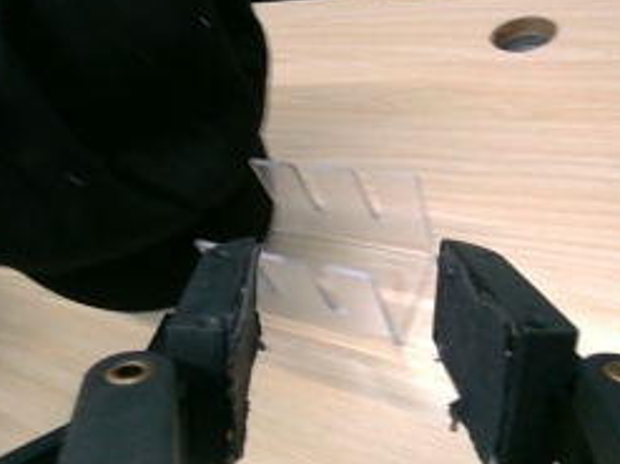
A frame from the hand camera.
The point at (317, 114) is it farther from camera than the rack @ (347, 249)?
Yes

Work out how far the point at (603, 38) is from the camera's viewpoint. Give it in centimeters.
Approx. 40.7cm

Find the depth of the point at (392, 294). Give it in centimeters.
Approx. 31.5cm

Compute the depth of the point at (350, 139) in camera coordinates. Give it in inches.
Approx. 16.5in

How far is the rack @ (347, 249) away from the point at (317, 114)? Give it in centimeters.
Approx. 15.3cm

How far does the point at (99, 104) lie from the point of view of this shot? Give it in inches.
Approx. 8.8in

